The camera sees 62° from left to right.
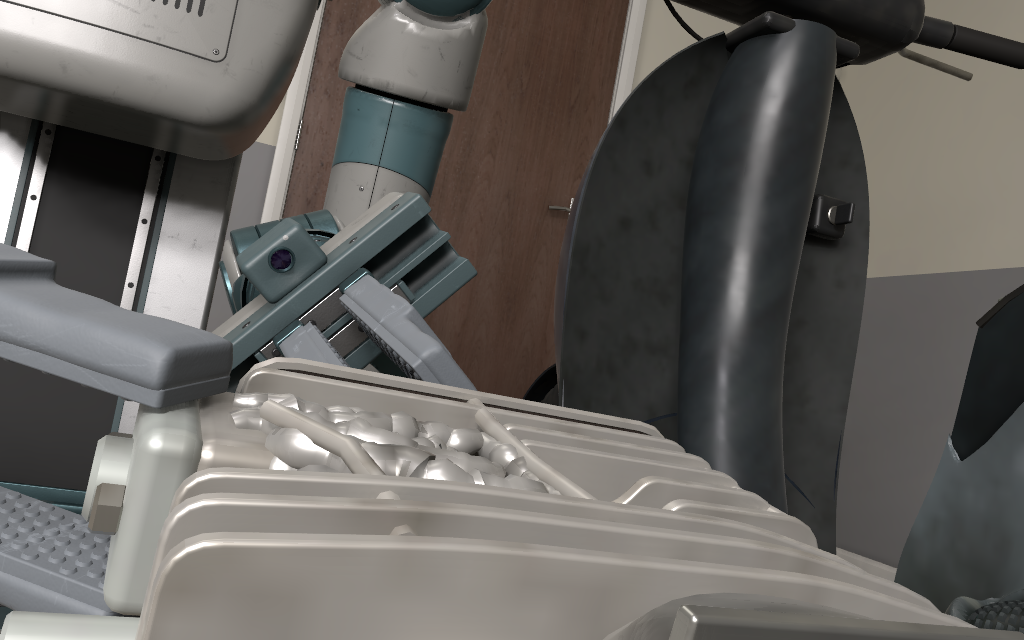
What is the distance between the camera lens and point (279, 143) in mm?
2491

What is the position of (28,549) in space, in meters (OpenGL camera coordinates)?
(-0.092, -0.044, -0.161)

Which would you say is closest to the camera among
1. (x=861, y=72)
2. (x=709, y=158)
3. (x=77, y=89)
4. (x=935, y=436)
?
(x=77, y=89)

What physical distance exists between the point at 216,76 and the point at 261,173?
1.95 metres

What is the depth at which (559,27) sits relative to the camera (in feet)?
9.23

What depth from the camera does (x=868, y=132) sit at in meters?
3.00

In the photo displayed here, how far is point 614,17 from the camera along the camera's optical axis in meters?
2.88

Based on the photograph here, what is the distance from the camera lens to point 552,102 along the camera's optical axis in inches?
110.35

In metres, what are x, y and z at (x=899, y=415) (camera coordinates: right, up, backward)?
(1.201, -0.296, -2.616)

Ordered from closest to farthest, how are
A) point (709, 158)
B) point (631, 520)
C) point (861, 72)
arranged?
point (631, 520)
point (709, 158)
point (861, 72)

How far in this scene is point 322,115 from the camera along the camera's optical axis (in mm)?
2549

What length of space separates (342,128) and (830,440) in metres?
0.71

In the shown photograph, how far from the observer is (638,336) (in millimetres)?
1009

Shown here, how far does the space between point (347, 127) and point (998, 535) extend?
578 mm

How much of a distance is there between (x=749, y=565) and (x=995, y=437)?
1.525 ft

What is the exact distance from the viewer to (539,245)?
278.5 cm

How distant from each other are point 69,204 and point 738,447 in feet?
2.24

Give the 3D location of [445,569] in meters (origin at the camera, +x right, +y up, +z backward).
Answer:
(-0.008, -0.030, -0.103)

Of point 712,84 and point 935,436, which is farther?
point 935,436

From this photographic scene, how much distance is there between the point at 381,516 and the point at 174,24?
1.970ft

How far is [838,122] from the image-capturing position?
3.515 feet

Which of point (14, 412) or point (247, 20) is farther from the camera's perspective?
point (14, 412)

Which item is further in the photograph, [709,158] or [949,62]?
[949,62]
